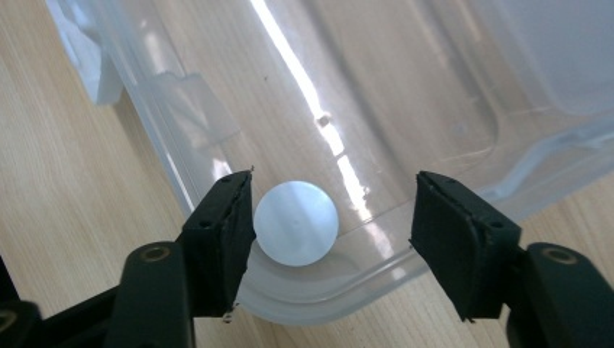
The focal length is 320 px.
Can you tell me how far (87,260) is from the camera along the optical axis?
0.198 metres

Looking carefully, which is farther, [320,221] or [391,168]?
[391,168]

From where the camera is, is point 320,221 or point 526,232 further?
point 526,232

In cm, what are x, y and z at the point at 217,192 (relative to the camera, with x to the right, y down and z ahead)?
(-2.4, 0.5, 8.6)

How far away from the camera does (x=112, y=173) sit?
0.203 metres

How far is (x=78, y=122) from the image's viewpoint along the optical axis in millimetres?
205

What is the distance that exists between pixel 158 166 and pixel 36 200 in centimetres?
8.0

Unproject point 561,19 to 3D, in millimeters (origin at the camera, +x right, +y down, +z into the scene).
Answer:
(181, -109, 222)

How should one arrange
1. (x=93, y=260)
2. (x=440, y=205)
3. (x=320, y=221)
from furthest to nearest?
(x=93, y=260) → (x=320, y=221) → (x=440, y=205)

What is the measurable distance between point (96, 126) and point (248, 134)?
10.0cm

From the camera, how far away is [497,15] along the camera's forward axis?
221mm

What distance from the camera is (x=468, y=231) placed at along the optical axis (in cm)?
7.3

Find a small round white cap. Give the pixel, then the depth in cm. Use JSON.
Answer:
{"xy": [296, 221], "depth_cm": 14.9}

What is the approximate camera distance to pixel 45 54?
0.684ft

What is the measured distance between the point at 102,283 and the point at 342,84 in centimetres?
20.0

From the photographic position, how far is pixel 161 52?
8.28 inches

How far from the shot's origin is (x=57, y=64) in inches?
8.19

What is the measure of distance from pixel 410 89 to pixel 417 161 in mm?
50
